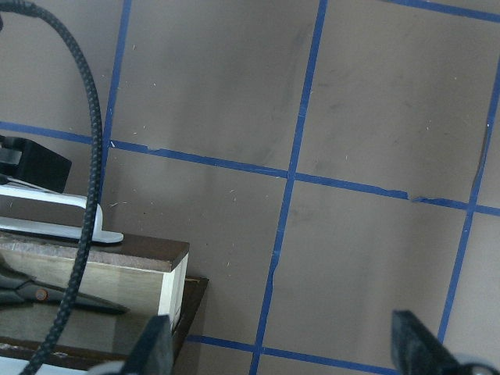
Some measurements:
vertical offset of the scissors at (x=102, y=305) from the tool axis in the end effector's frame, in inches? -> down: 3 inches
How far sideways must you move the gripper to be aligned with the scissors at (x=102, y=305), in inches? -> left: 6 inches
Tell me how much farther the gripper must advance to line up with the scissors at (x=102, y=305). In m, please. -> 0.18 meters
